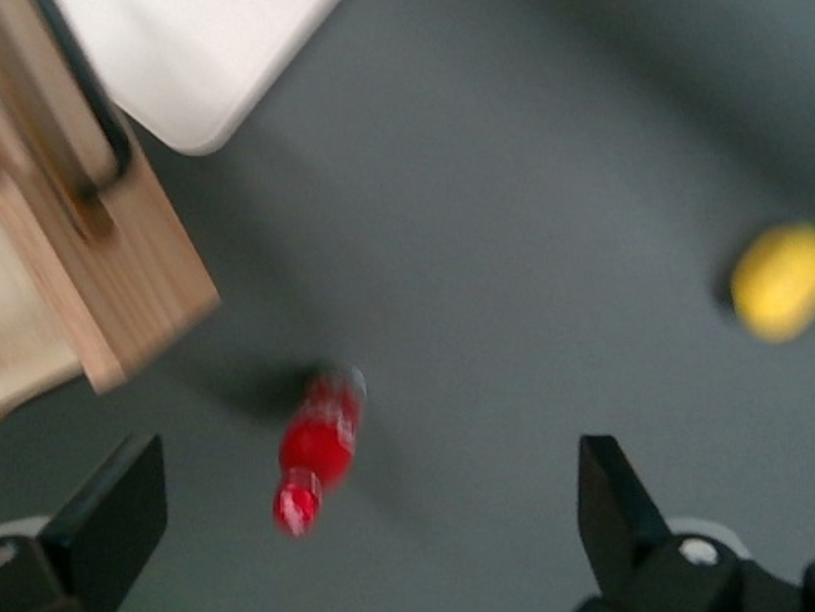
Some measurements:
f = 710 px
depth at the red bottle @ x=315, y=444:
49cm
the red bottle @ x=315, y=444 lateral side:
left
